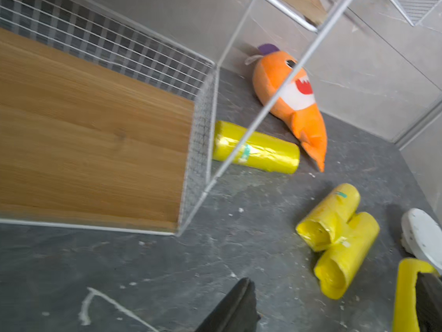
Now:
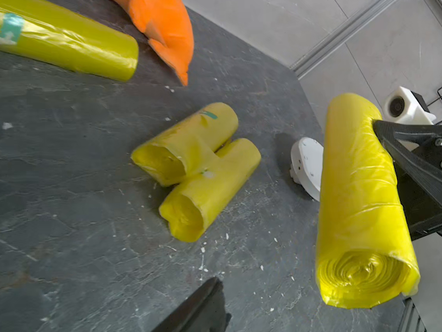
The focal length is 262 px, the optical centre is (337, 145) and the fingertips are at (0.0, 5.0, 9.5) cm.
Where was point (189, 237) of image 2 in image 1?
[333, 295]
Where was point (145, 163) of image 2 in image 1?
[304, 233]
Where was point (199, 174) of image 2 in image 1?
[339, 243]
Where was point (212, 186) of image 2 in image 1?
[349, 253]
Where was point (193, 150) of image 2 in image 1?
[336, 224]
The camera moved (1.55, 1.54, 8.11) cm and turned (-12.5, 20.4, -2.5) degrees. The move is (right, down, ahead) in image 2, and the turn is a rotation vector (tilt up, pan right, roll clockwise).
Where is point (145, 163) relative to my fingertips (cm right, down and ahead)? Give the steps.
In image 1: (304, 233)
Lens distortion: small
With the camera's turn undone = (304, 233) rotated by (12.5, -20.4, 2.5) degrees = (201, 175)
Shift in x = 201 - 145 = 56 px
Pixels from centre = 201 - 337 = -136 px
Depth = (focal length × move right - pixels from centre × move ahead) / shift = (262 × 1.55 - (-136) × 8.11) / 56 = (406.1 - (-1102.96)) / 56 = 1509.06 / 56 = 26.9 cm
Right of the camera = (x - centre x) × depth / focal length = (145 - 337) × 26.9 / 262 = -19.7 cm
Down from the camera = (y - centre y) × depth / focal length = (163 - 145) × 26.9 / 262 = 1.8 cm
Offset = (right, down, depth) - fingertips = (-19.7, 1.8, 26.9) - (0.0, 5.0, 9.5) = (-19.7, -3.2, 17.4) cm
Between the fingers? no
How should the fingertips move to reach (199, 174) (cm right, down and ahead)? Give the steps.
In image 1: (339, 243)
Lens distortion: small
With the camera's turn undone = (339, 243) rotated by (12.5, -20.4, 2.5) degrees = (241, 183)
Shift in x = 241 - 199 = 42 px
Pixels from centre = 241 - 337 = -96 px
Depth = (focal length × move right - pixels from centre × move ahead) / shift = (262 × 1.55 - (-96) × 8.11) / 42 = (406.1 - (-778.56)) / 42 = 1184.66 / 42 = 28.2 cm
Right of the camera ≈ -14.9 cm
Down from the camera ≈ 2.9 cm
Offset = (right, down, depth) - fingertips = (-14.9, 2.9, 28.2) - (0.0, 5.0, 9.5) = (-14.9, -2.1, 18.7) cm
Between the fingers? no
